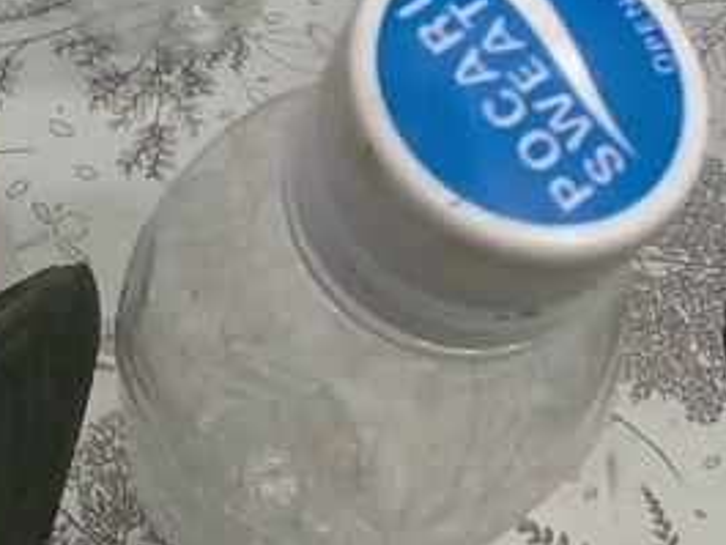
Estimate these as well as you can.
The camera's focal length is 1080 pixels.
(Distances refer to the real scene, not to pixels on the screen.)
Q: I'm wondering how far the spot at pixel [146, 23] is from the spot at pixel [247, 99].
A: Roughly 37 mm
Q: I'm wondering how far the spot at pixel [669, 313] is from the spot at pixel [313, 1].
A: Roughly 142 mm
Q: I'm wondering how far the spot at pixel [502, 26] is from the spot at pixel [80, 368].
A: Roughly 90 mm
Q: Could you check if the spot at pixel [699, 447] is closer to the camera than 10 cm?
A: No
